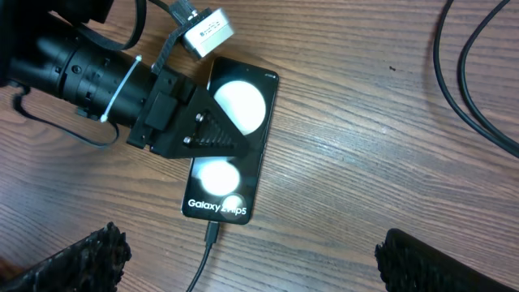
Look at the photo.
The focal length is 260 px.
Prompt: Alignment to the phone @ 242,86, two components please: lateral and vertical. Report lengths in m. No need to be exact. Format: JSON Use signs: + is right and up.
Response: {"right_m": -0.02, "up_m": 0.01}

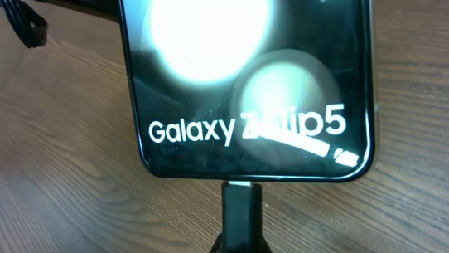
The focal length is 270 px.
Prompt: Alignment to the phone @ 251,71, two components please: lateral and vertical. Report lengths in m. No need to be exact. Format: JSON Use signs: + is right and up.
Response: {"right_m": 0.00, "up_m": 0.06}

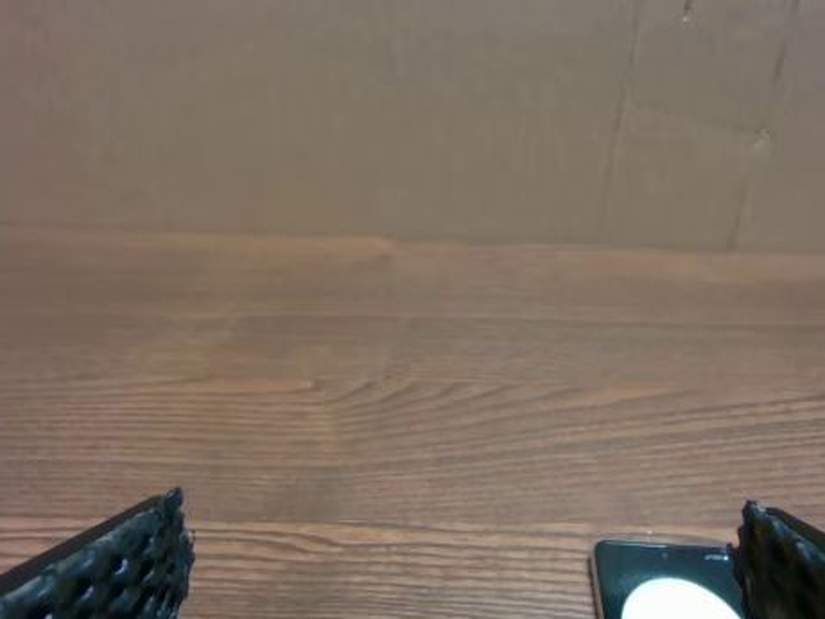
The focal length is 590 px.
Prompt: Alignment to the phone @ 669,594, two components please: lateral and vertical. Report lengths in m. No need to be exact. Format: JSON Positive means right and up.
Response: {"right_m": 0.09, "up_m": -0.16}

